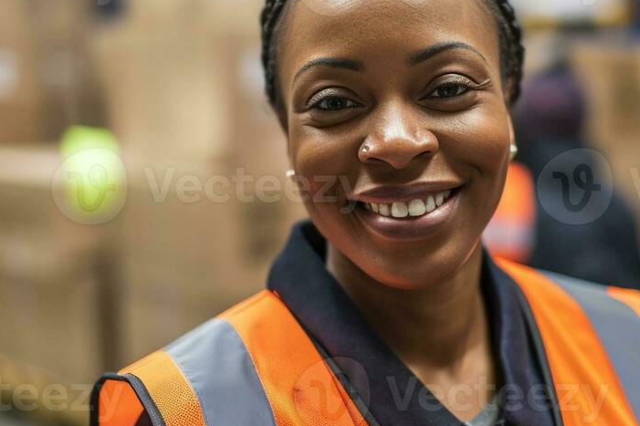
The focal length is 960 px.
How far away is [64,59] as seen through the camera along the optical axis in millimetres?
5385

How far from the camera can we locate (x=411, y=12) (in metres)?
1.11

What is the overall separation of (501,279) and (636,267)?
6.38 ft

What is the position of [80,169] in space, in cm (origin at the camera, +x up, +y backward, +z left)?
(19, -423, 102)

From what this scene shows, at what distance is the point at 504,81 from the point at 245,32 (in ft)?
9.15

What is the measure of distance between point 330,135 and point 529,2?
4.23 metres

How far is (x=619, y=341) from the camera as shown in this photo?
4.39 ft

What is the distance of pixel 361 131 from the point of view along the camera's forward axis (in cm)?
112

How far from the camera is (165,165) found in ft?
12.7

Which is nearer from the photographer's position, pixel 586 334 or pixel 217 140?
pixel 586 334

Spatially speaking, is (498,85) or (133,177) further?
(133,177)

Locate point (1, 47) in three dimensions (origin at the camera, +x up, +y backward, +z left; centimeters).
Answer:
(94, -564, 180)

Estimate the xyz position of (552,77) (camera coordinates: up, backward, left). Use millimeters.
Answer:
(463, -3228, -792)

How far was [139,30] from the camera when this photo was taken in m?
4.50

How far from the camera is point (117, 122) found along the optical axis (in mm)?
4697

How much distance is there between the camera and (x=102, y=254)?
4.33m

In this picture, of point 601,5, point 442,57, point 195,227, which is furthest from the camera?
point 601,5

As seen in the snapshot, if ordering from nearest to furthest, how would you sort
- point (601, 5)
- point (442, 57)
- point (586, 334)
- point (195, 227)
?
point (442, 57) → point (586, 334) → point (195, 227) → point (601, 5)

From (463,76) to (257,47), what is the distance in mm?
2850

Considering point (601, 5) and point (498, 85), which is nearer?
point (498, 85)

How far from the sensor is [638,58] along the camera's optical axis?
14.3 ft

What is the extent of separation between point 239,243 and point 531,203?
3.88 ft

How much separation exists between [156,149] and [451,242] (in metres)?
3.37
